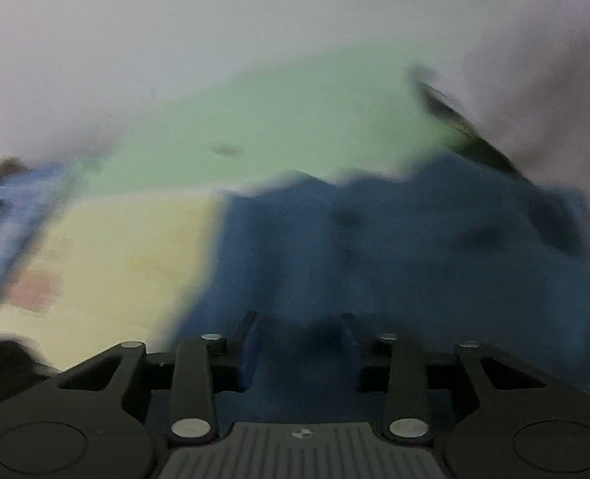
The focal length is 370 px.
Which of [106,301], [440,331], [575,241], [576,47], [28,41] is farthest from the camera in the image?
[28,41]

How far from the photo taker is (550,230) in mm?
170

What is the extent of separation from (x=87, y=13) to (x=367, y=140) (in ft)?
1.691

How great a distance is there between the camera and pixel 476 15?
33.7 centimetres

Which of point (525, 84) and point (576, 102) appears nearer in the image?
point (576, 102)

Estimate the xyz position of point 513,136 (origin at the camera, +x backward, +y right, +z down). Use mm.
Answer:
(-224, 155, -73)

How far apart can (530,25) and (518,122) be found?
82mm

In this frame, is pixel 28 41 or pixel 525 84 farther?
pixel 28 41

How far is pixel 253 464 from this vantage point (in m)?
0.049

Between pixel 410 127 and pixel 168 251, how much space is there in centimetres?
24.0

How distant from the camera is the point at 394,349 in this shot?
0.088 meters

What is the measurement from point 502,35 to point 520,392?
27.8 centimetres

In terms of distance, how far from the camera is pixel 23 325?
0.304 metres

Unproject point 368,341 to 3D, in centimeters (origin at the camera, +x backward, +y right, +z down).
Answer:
(-10.0, 2.0, 2.9)

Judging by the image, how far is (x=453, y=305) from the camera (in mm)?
144

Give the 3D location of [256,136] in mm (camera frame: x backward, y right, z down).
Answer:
(-396, -43, -114)

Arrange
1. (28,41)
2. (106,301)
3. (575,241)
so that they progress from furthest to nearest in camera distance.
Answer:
(28,41) > (106,301) > (575,241)

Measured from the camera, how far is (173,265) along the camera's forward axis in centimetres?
28.6

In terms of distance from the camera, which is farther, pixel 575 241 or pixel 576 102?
pixel 576 102

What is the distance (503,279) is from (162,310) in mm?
221

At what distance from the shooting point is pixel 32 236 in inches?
19.22

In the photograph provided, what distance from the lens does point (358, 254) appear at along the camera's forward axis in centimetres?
18.3

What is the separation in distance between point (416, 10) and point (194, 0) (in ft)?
0.966
